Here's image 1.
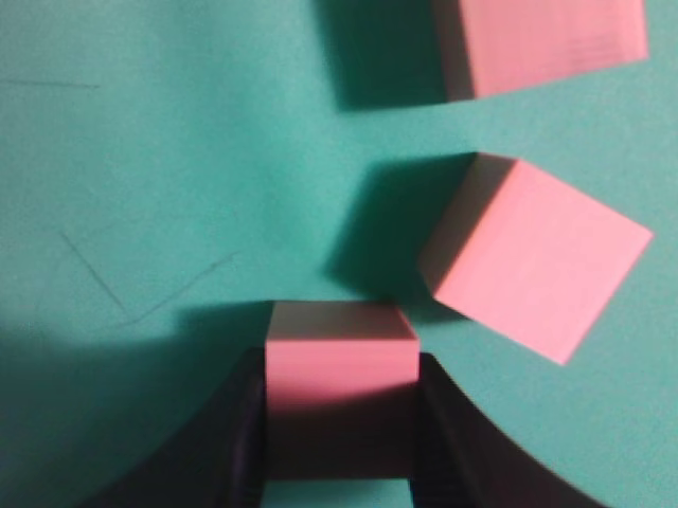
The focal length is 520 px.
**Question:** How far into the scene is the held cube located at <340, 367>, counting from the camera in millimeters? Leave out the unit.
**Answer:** 102

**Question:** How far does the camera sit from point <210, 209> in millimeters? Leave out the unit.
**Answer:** 126

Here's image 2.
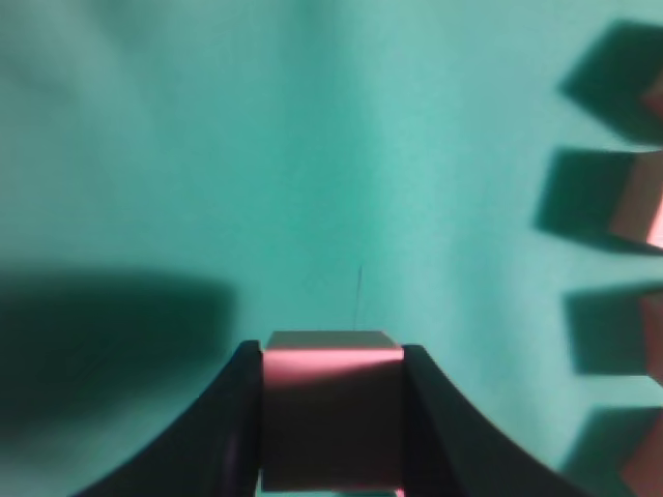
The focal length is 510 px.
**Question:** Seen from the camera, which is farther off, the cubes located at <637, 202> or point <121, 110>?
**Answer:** point <121, 110>

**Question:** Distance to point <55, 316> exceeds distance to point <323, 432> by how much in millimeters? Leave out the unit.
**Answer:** 90

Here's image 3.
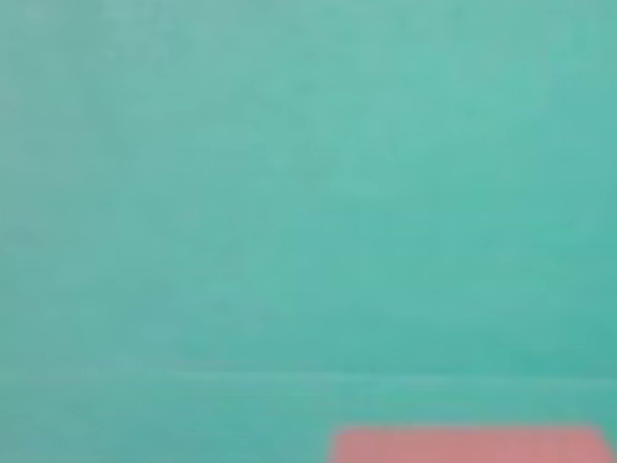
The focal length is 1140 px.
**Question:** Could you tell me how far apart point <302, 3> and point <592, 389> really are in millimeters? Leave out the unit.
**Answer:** 98

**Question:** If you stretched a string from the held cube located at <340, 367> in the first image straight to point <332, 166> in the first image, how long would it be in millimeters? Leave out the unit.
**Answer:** 47

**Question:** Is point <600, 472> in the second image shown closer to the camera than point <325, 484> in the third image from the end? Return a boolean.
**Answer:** false

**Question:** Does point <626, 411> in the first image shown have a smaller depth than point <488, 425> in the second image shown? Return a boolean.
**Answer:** false

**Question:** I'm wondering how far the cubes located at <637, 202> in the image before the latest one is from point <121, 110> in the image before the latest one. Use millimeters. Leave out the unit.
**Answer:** 179

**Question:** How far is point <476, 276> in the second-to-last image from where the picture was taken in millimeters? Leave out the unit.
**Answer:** 180

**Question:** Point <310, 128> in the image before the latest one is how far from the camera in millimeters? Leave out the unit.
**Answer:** 181

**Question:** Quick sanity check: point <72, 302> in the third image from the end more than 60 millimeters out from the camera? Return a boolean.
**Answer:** true

